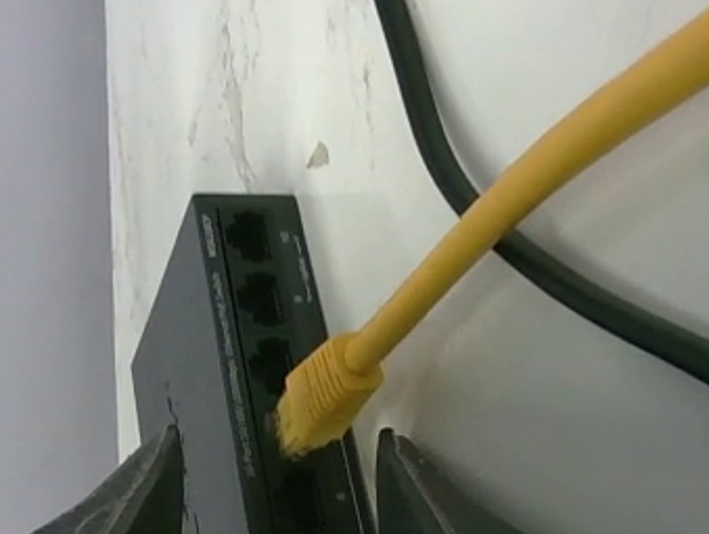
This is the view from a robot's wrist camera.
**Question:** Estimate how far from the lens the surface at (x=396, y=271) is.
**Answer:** 15.5 cm from the camera.

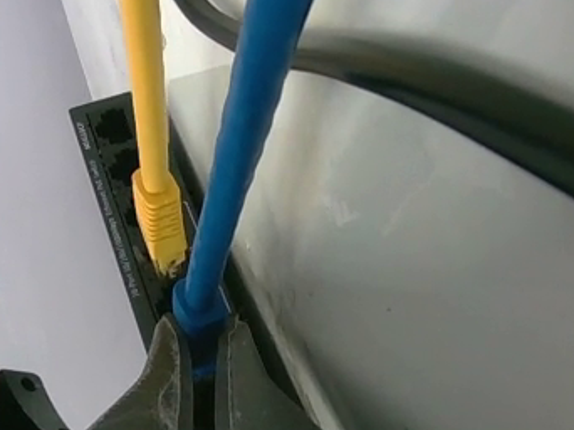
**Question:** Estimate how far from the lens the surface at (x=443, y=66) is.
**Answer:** 6.4 cm from the camera.

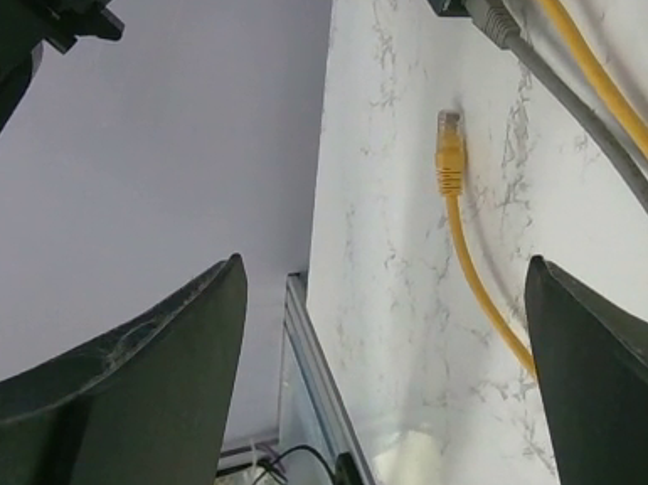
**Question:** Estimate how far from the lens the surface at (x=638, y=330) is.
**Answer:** 9.6 cm from the camera.

